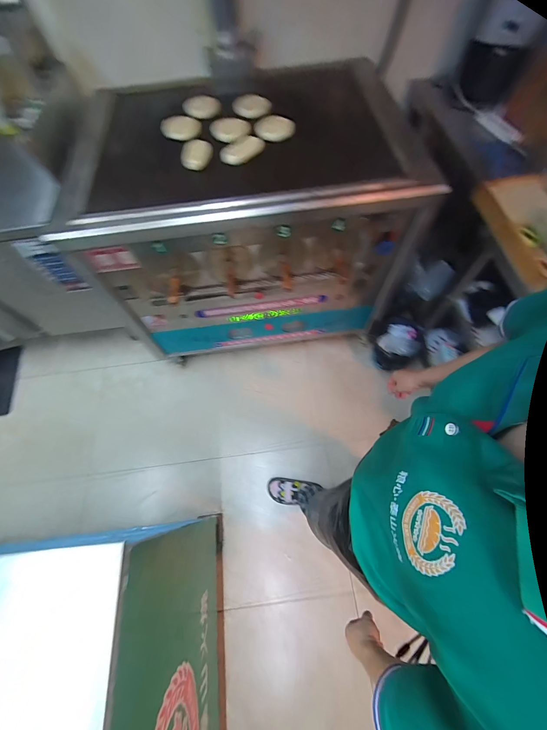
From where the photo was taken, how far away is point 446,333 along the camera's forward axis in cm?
135.7

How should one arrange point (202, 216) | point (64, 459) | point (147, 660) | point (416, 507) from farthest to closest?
point (64, 459)
point (147, 660)
point (202, 216)
point (416, 507)

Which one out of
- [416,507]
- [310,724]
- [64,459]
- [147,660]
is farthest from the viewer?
[64,459]

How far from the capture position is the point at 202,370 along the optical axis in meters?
1.537

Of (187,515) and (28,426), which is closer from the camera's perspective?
(187,515)

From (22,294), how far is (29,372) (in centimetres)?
63.4

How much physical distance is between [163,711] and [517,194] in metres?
1.624

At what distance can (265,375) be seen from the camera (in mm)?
1505

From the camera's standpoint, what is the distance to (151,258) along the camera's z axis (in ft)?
3.004

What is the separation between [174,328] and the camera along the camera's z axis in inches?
49.93

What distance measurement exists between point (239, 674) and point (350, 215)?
5.569 ft

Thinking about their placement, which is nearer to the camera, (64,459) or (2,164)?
(2,164)

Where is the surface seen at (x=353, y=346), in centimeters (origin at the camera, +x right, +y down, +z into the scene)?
(46.3, -10.4, 159.6)

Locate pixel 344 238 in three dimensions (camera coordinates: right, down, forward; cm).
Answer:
(24.3, -43.1, 94.0)

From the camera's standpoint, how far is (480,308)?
41.94 inches

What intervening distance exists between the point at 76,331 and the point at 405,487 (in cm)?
167.7

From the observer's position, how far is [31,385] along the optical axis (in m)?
1.602

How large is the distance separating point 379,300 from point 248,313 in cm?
62.7

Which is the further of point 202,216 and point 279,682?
point 279,682

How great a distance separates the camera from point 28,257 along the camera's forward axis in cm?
105.5

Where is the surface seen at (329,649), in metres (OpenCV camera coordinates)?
(0.219, 1.107, 1.073)

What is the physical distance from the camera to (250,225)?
0.832 meters

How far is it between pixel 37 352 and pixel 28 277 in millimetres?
703
